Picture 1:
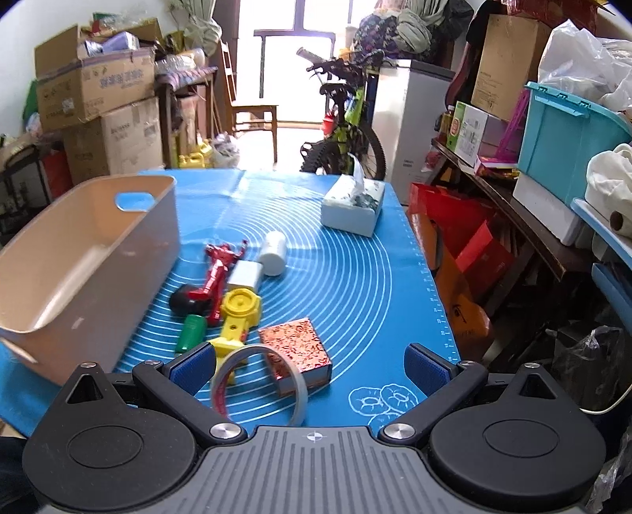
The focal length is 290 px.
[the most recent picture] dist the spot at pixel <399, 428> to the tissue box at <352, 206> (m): 0.447
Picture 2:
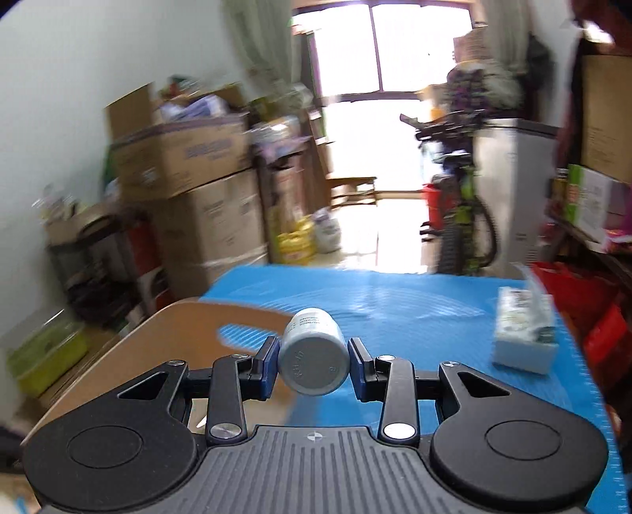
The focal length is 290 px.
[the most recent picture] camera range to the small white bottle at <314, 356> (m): 0.117
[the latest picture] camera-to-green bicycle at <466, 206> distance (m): 0.920
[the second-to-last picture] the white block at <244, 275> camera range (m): 0.371
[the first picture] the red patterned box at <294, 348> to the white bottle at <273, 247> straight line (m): 0.168
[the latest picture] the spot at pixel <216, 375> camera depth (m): 0.083
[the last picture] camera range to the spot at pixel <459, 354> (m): 0.375
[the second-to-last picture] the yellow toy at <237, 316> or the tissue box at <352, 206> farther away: tissue box
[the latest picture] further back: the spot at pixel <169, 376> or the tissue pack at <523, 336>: tissue pack at <523, 336>
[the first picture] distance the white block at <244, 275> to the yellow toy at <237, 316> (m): 0.069
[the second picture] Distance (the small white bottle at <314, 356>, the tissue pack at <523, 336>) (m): 0.335
